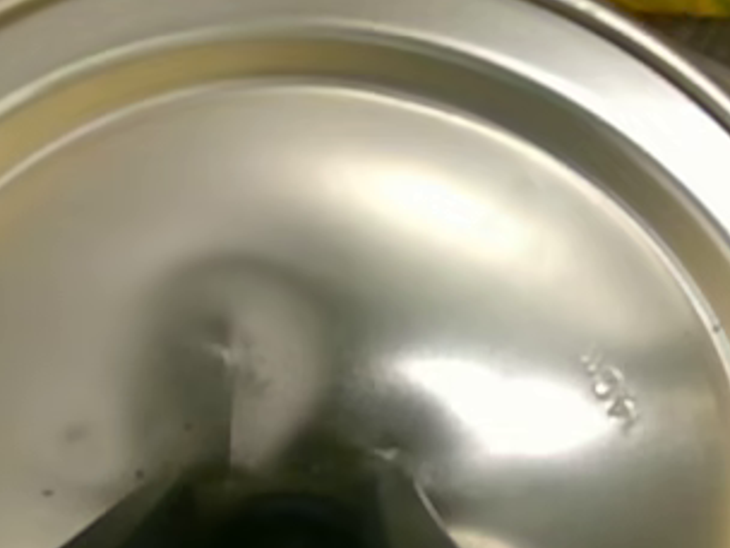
> Can you tell how far point (286, 82) is from the camera?
[1] 2.6 inches [2] 7.3 inches [3] 5.2 inches [4] 3.7 inches
3
> What distance is point (695, 354) from the camera at?
[1] 3.2 inches [2] 5.3 inches
2
> Checking: how far is point (138, 171) from my camera right now?
[1] 2.6 inches [2] 3.7 inches [3] 1.8 inches [4] 5.3 inches
4
> From this vantage point, how far off is point (673, 210)?
[1] 5.1 inches [2] 7.7 inches [3] 3.4 inches
1
> Camera distance of point (366, 364)?
[1] 2.6 inches [2] 11.2 inches [3] 1.3 inches [4] 5.4 inches
4
> I'd like the distance from the camera to point (517, 155).
[1] 9.4 inches [2] 5.2 inches
2
